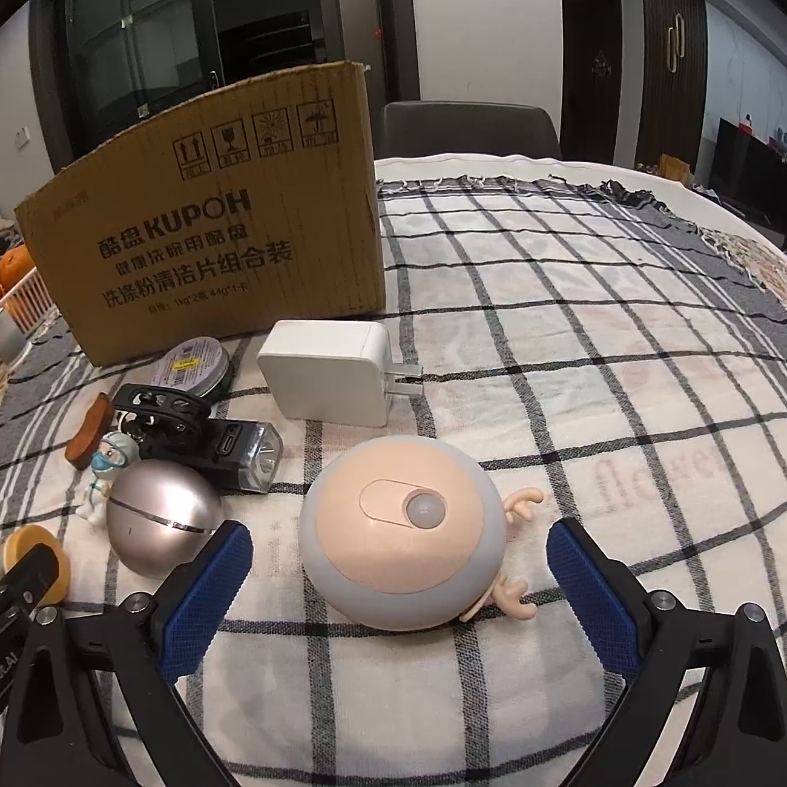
(1) For someone looking through this camera's viewfinder, is the box seen at column 211, row 242 on their right or left?
Solution: left
(2) If this photo were mirrored horizontally, which would appear on the left, the charger or the silver egg seen at column 166, row 523?
Solution: the charger
(3) Scanning sideways across the image, starting from which edge, right or left, would the silver egg seen at column 166, row 523 turn up later?
Solution: right
(4) One statement says the box seen at column 211, row 242 is right of the image centre; another says it is left. Which should be accepted, the second or the first?
Solution: the second
